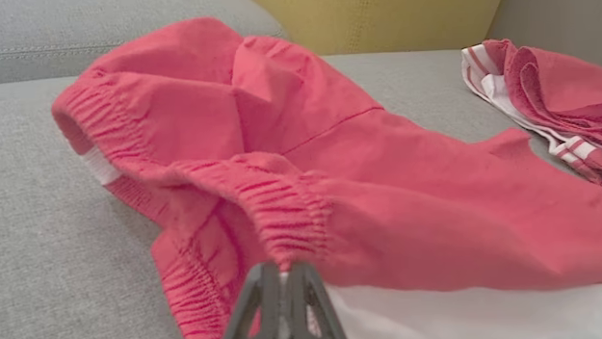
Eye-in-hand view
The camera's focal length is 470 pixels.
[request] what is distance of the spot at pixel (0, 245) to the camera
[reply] roughly 194 millimetres
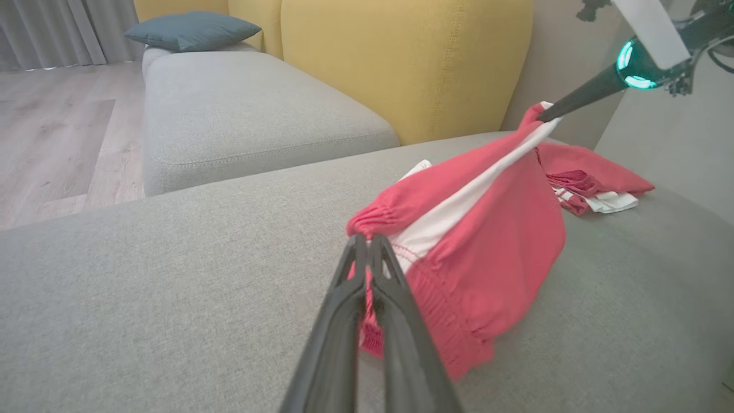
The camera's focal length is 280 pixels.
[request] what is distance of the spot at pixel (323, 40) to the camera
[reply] roughly 1018 millimetres
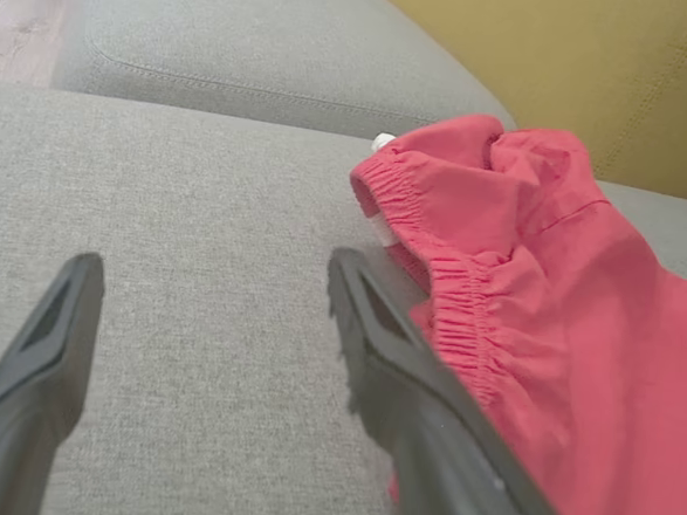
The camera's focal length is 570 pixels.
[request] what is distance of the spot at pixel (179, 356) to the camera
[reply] roughly 218 millimetres
